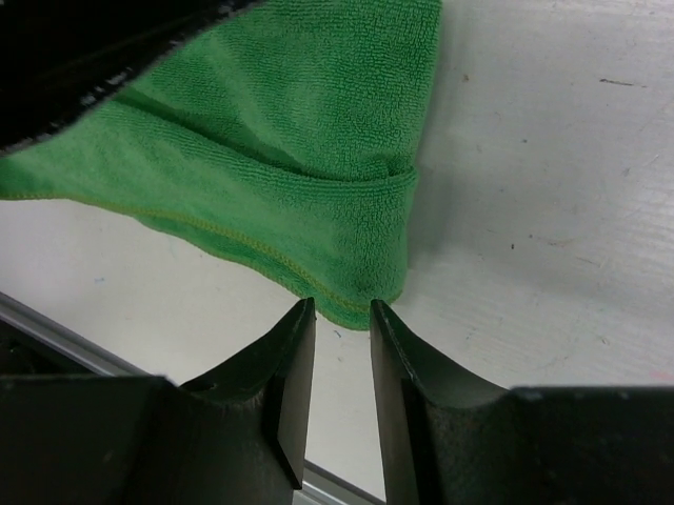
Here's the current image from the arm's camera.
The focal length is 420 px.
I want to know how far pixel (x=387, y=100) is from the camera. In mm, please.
Approximately 139 millimeters.
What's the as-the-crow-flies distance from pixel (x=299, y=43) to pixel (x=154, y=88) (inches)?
roughly 3 inches
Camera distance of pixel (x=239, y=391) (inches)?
About 3 inches.
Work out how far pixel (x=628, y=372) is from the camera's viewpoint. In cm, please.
The depth is 17 centimeters.
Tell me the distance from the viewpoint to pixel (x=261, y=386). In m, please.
0.07 meters, roughly.
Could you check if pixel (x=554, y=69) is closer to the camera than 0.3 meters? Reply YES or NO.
YES.
